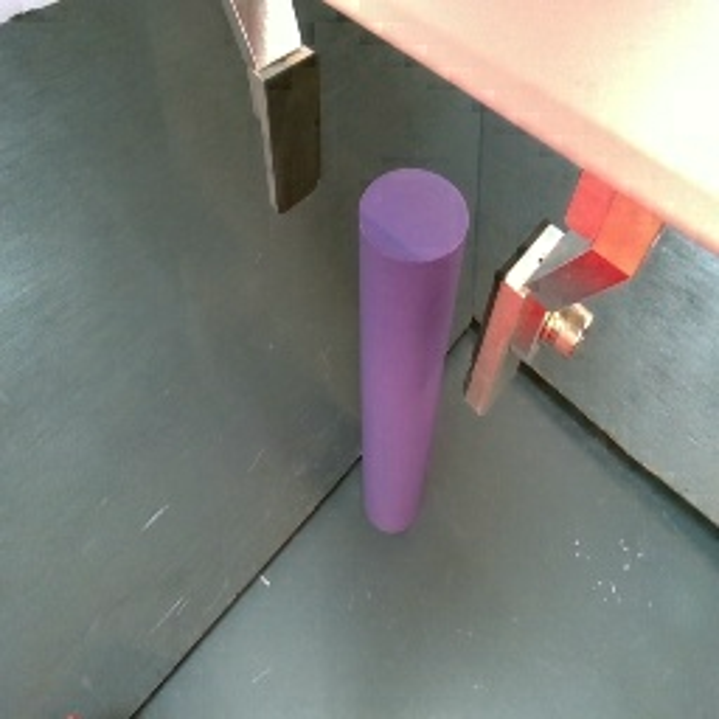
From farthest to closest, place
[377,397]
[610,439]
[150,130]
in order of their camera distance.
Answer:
1. [610,439]
2. [150,130]
3. [377,397]

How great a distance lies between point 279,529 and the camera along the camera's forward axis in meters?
0.229

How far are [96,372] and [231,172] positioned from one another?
3.62 inches

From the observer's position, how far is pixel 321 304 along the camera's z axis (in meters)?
0.238

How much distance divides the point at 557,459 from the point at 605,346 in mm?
56

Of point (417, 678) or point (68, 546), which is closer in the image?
point (68, 546)

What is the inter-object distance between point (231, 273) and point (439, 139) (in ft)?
0.483

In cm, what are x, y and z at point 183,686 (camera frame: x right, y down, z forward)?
(-8.0, 11.6, 20.8)

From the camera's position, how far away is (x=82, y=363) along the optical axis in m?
0.183

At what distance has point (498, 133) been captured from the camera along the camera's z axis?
28.8cm

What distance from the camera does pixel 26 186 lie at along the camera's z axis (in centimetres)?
17.3

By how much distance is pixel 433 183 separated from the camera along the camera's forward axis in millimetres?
135

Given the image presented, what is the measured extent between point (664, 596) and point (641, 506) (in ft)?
0.119

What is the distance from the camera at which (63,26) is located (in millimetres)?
177

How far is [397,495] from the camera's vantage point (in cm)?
21.3

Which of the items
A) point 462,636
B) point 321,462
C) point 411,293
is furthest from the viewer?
point 321,462

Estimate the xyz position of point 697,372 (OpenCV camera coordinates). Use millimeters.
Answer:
(183, 4, 230)

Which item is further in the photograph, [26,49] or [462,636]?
[462,636]

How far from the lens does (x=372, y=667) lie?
21.0cm

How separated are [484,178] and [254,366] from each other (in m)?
0.181

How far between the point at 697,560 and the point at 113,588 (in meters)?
0.288

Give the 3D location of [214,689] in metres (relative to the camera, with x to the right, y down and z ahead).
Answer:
(-0.065, 0.117, 0.207)

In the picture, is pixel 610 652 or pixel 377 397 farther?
pixel 610 652
